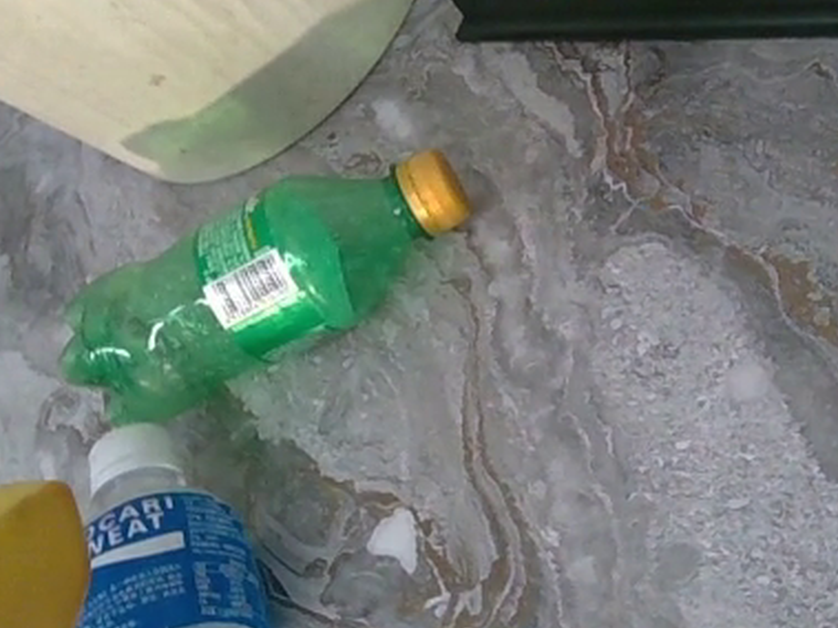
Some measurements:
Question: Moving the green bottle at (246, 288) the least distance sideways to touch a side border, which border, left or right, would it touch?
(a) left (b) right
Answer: a

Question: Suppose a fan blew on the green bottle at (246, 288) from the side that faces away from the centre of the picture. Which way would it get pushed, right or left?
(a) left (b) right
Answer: b

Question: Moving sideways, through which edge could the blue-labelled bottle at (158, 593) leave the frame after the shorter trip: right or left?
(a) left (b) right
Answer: a

